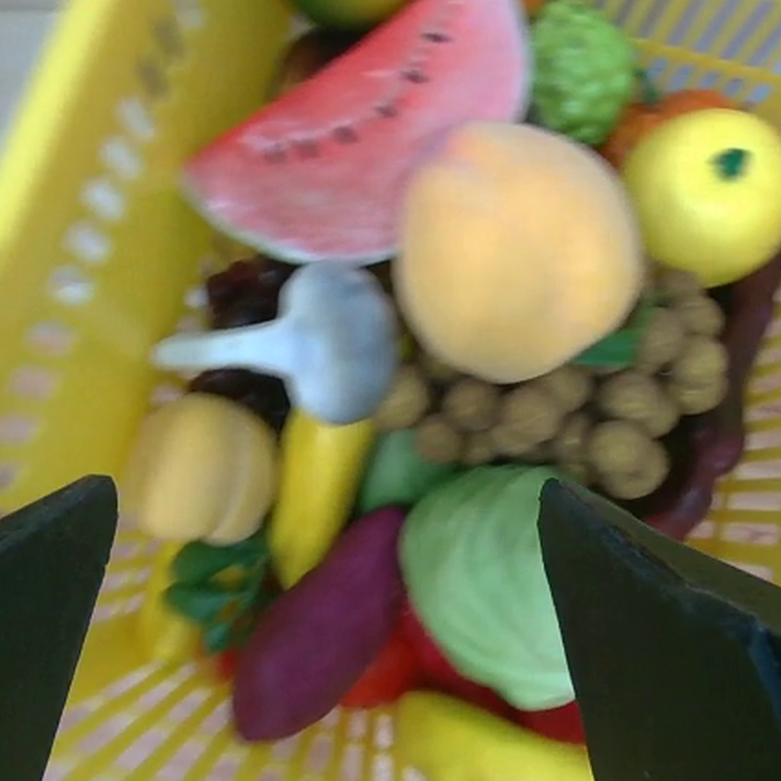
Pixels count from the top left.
Distance from the end of the fingers to the round yellow fruit at <713, 182>, please.
A. 0.248 m B. 0.464 m
Answer: A
How much farther forward along the tool axis is the green cabbage at <473, 565> than the fingertips?
A. 0.023 m B. 0.040 m C. 0.069 m
Answer: B
Relative to my fingertips, how far to the side is the green cabbage at <473, 565>?
A. right by 0.049 m B. left by 0.049 m
Answer: A
